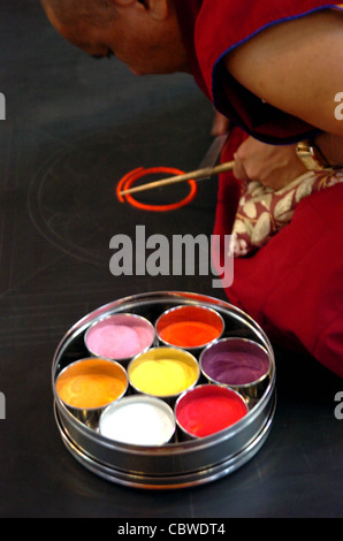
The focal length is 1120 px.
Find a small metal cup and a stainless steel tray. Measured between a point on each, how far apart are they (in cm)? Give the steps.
Small metal cup: pixel (138, 421), depth: about 99.8 cm
Stainless steel tray: pixel (174, 452), depth: about 95.4 cm
Gap across the image: about 3.8 cm
Depth gap = 99.8 - 95.4 = 4.4 cm
Total distance = sqrt(gap across the image^2 + depth gap^2) = sqrt(3.8^2 + 4.4^2) = 5.8 cm
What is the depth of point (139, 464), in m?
0.966
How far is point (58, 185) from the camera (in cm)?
132.8
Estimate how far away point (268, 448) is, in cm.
100.6
